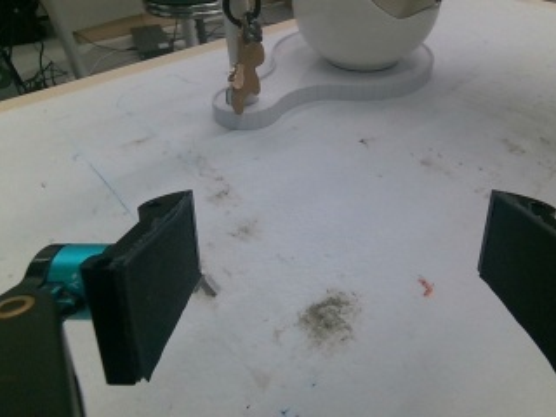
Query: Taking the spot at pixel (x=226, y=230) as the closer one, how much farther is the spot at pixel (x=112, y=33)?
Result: 78.4 inches
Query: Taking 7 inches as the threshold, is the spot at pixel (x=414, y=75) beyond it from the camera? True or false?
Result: True
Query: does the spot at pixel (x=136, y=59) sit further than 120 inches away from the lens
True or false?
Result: False
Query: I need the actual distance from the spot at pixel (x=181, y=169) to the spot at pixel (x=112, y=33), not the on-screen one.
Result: 92.3 inches
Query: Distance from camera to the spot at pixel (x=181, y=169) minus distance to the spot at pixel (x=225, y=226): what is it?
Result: 1.8 inches
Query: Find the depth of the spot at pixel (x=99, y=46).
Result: 85.1 inches
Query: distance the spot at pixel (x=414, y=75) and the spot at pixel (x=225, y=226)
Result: 9.6 inches
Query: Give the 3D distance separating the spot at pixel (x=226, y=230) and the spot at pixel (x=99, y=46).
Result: 92.2 inches
